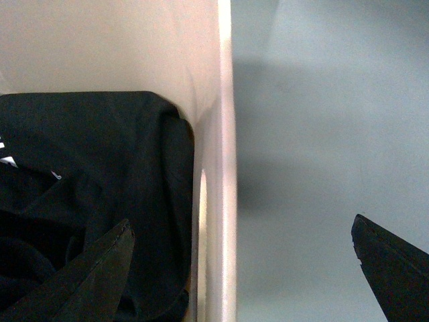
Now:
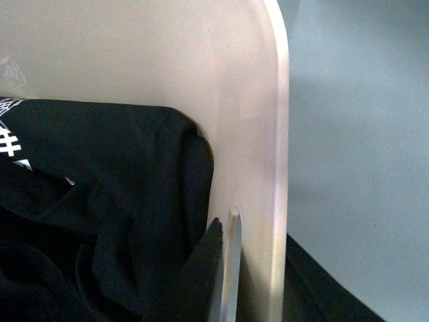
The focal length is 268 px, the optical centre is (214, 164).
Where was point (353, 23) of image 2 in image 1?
[338, 9]
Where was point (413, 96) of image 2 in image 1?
[402, 84]
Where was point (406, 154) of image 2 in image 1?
[395, 145]
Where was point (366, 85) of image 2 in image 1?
[352, 73]
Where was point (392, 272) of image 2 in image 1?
hidden
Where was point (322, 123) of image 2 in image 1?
[306, 113]
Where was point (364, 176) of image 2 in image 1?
[352, 169]
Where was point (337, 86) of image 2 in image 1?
[322, 74]
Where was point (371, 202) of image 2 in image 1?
[359, 196]
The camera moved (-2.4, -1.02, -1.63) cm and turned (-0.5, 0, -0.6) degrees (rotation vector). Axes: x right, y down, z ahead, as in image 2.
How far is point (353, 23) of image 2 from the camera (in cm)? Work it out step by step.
Same point in image 1: (338, 9)
Lens distortion: small
Corrected for the turn = (338, 9) rotated by (0.5, 0, 0.6) degrees = (340, 7)
Shift in y = 7 - 23 = -16 px
Pixels from centre = 7 - 164 = -157 px
Depth = (focal length * move down - pixels from centre * move ahead) / shift = (268 * (-1.02) - (-157) * (-1.63)) / (-16) = (-273.36 - 255.91) / (-16) = -529.27 / (-16) = 33.1 cm
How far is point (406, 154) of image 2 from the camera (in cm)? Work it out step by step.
Same point in image 1: (395, 145)
Lens distortion: small
Corrected for the turn = (395, 145) rotated by (0.5, 0, 0.6) degrees = (395, 145)
Shift in x = 395 - 406 = -11 px
Pixels from centre = 395 - 214 = 181 px
Depth = (focal length * move right - pixels from centre * move ahead) / shift = (268 * (-2.4) - 181 * (-1.63)) / (-11) = (-643.2 - (-295.03)) / (-11) = -348.17 / (-11) = 31.7 cm
